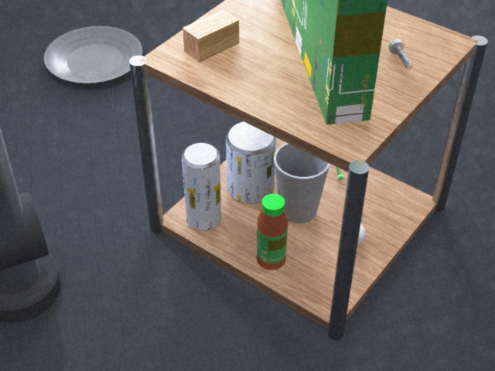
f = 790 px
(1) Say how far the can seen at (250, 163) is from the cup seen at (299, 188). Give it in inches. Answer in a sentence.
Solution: The estimated distance from the cup seen at (299, 188) to the can seen at (250, 163) is 3.3 in.
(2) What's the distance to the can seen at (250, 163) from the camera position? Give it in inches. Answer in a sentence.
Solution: The distance from the camera to the can seen at (250, 163) comes out to 45.2 in.
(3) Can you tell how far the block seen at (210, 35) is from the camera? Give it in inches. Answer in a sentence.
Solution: Relative to the camera, the block seen at (210, 35) sits at a depth of 38.0 in.
